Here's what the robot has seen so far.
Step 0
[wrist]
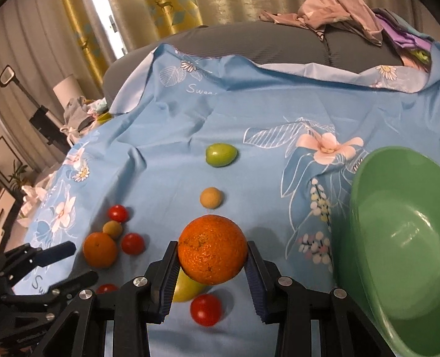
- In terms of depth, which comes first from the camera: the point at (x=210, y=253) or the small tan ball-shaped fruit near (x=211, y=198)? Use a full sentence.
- Between the point at (x=210, y=253) and the small tan ball-shaped fruit near (x=211, y=198), the lens is nearest to the point at (x=210, y=253).
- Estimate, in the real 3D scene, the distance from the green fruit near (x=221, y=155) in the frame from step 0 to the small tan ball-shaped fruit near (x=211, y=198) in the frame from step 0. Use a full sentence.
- The segment joining the green fruit near (x=221, y=155) in the frame from step 0 and the small tan ball-shaped fruit near (x=211, y=198) in the frame from step 0 has a length of 7.0 centimeters.
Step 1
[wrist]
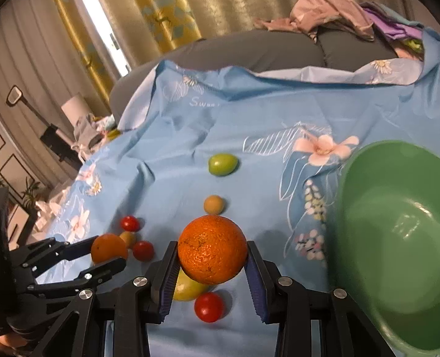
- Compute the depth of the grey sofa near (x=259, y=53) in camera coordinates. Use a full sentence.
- The camera sees the grey sofa near (x=259, y=53) at a depth of 44.7 centimeters.
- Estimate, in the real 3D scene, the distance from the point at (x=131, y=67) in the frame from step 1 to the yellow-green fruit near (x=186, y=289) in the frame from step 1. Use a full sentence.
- From the point at (x=131, y=67) in the frame from step 1 to the yellow-green fruit near (x=186, y=289) in the frame from step 1 it is 109.6 centimeters.
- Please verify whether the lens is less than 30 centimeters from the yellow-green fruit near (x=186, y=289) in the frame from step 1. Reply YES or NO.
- YES
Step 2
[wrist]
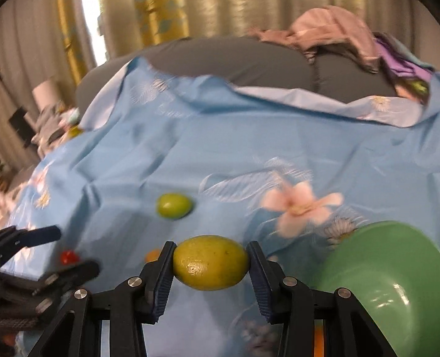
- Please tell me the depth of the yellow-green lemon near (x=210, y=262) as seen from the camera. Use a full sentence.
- The z-distance from the camera to the yellow-green lemon near (x=210, y=262) is 9.1 centimeters.
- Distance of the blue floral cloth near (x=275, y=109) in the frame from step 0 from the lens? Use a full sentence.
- Measured from the camera, the blue floral cloth near (x=275, y=109) in the frame from step 0 is 35.9 centimeters away.
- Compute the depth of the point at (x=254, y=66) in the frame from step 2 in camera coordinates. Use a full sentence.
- The distance from the camera to the point at (x=254, y=66) in the frame from step 2 is 41.2 centimeters.
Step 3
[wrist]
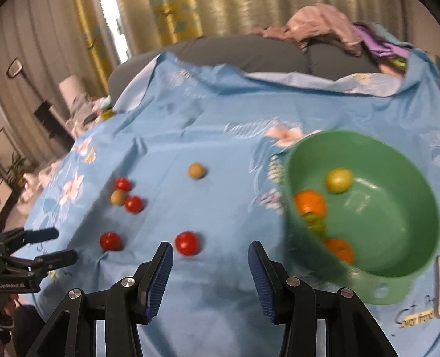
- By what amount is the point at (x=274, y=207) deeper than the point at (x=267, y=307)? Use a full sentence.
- The distance from the camera to the point at (x=274, y=207) exceeds that to the point at (x=267, y=307) by 13.2 centimeters.
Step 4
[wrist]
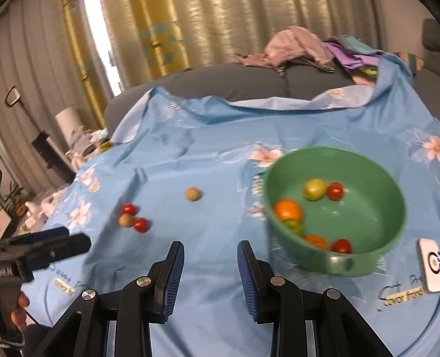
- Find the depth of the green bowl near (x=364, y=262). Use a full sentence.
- The distance from the camera to the green bowl near (x=364, y=262) is 12.1 centimeters.
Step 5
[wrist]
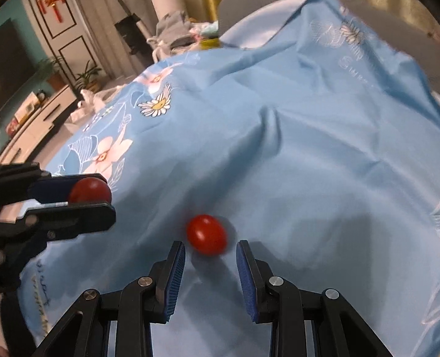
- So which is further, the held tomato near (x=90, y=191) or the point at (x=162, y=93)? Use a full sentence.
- Out of the held tomato near (x=90, y=191) and the point at (x=162, y=93), the one further from the camera is the point at (x=162, y=93).
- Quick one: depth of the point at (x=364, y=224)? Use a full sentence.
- By my estimate, the point at (x=364, y=224) is 11.8 centimeters from the camera.
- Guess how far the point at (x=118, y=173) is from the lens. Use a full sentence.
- The distance between the lens and the point at (x=118, y=173) is 18.8 centimeters.
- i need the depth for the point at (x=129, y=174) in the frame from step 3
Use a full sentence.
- Relative to the camera, the point at (x=129, y=174) in the frame from step 3 sits at a depth of 33.9 centimeters.
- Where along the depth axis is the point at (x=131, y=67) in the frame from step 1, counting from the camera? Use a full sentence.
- The depth of the point at (x=131, y=67) in the frame from step 1 is 84.0 centimeters.
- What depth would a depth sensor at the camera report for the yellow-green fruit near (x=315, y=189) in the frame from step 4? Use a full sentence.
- The distance between the lens and the yellow-green fruit near (x=315, y=189) in the frame from step 4 is 27.9 centimeters.
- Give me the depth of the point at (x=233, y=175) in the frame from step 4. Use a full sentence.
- The camera is separated from the point at (x=233, y=175) in the frame from step 4 by 38.5 centimeters.
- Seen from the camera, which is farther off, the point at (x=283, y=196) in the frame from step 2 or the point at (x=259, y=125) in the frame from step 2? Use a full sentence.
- Given the point at (x=283, y=196) in the frame from step 2 and the point at (x=259, y=125) in the frame from step 2, the farther one from the lens is the point at (x=259, y=125) in the frame from step 2.
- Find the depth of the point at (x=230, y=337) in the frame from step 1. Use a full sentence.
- The z-distance from the camera to the point at (x=230, y=337) in the frame from step 1 is 11.5 centimeters.
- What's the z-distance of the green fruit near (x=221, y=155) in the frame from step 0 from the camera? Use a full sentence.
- Relative to the camera, the green fruit near (x=221, y=155) in the frame from step 0 sits at a depth of 25.9 centimeters.
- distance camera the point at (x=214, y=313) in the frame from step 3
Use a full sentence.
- The camera is separated from the point at (x=214, y=313) in the frame from step 3 by 14.8 centimeters.
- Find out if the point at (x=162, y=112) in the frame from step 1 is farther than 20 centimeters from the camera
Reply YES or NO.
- YES
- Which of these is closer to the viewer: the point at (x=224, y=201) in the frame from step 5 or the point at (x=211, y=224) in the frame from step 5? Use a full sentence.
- Between the point at (x=224, y=201) in the frame from step 5 and the point at (x=211, y=224) in the frame from step 5, the lens is nearest to the point at (x=211, y=224) in the frame from step 5.
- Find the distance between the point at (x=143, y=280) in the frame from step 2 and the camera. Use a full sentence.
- The depth at the point at (x=143, y=280) in the frame from step 2 is 7.0 centimeters.
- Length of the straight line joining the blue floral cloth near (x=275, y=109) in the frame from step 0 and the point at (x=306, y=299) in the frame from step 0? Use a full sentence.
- A straight line from the blue floral cloth near (x=275, y=109) in the frame from step 0 to the point at (x=306, y=299) in the frame from step 0 would be 36.3 centimeters long.
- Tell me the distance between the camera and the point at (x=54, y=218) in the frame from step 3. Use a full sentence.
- From the lens, the point at (x=54, y=218) in the frame from step 3 is about 28.1 centimeters away.
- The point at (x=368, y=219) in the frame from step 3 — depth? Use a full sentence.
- The estimated depth of the point at (x=368, y=219) in the frame from step 3 from the camera is 19.3 centimeters.
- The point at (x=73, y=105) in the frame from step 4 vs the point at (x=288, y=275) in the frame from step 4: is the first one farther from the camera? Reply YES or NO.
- YES
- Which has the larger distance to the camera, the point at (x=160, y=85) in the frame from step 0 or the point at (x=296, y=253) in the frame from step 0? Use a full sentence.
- Comparing how far the point at (x=160, y=85) in the frame from step 0 and the point at (x=296, y=253) in the frame from step 0 are from the camera, the farther is the point at (x=160, y=85) in the frame from step 0.
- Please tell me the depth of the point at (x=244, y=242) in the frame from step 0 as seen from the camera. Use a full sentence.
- Seen from the camera, the point at (x=244, y=242) in the frame from step 0 lies at a depth of 10.6 centimeters.
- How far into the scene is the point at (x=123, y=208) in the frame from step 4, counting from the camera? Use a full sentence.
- In camera coordinates, the point at (x=123, y=208) in the frame from step 4 has a depth of 34.5 centimeters.
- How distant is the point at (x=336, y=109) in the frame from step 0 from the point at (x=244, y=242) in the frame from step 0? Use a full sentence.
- The straight-line distance between the point at (x=244, y=242) in the frame from step 0 and the point at (x=336, y=109) in the frame from step 0 is 36.4 centimeters.
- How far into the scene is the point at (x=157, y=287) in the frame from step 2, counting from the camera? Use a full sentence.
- Measured from the camera, the point at (x=157, y=287) in the frame from step 2 is 6.9 centimeters away.
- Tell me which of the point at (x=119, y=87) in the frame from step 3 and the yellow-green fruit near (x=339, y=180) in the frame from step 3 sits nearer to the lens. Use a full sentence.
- Of the point at (x=119, y=87) in the frame from step 3 and the yellow-green fruit near (x=339, y=180) in the frame from step 3, the shallower in depth is the yellow-green fruit near (x=339, y=180) in the frame from step 3.
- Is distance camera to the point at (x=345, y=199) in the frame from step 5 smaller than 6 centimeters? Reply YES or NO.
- NO
